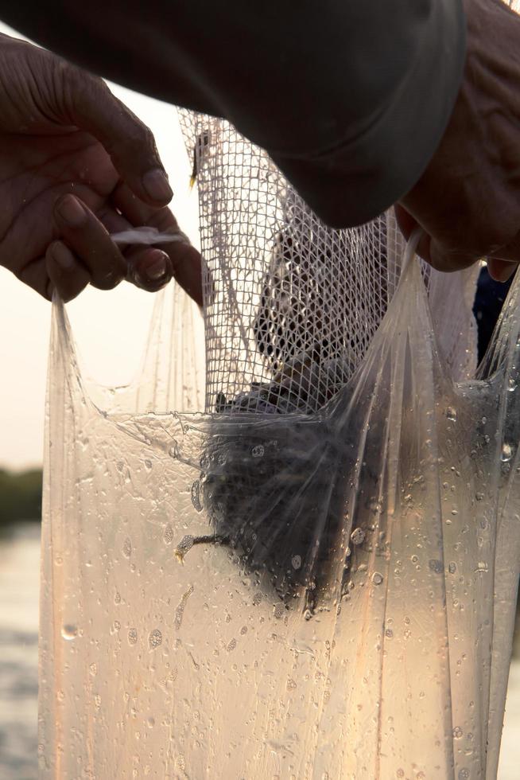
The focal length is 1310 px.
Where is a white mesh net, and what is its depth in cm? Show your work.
Pixel: (296, 282)
Edge pixels: (180, 115), (463, 376)
Span in pixels = sqrt((463 - 180)**2 + (376 - 115)**2) = 385 px
Real span ~ 18.0 cm
Distance from the camera = focal length * real span / span in pixels = 1310 * 18.0 / 385 = 61.2 cm
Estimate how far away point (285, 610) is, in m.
0.54
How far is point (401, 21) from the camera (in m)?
0.44
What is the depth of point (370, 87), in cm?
44.3
